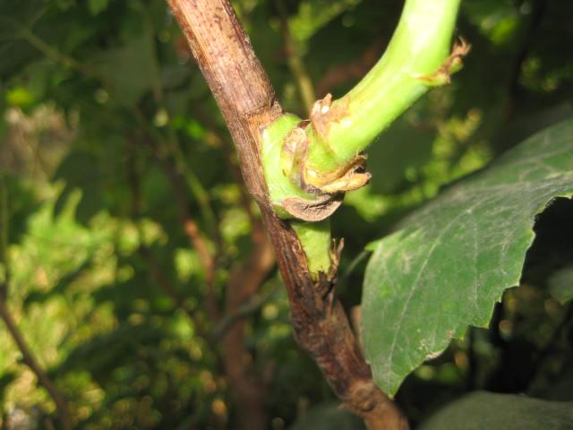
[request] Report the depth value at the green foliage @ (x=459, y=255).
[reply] 0.173 metres
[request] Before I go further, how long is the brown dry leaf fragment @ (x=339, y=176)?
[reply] 0.010 metres
